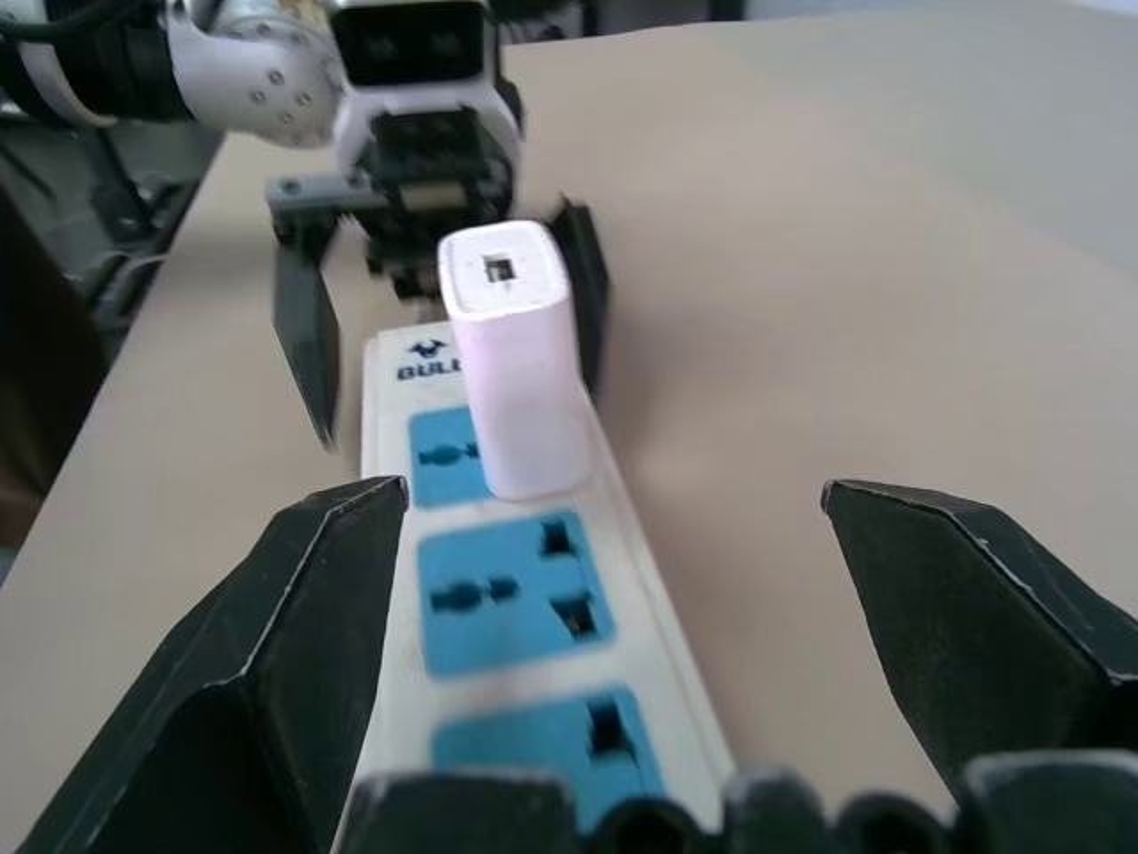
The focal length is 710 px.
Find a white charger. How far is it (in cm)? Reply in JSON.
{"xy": [514, 354], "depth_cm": 14.1}
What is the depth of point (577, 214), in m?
0.256
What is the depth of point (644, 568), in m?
0.148
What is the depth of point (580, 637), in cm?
13.6
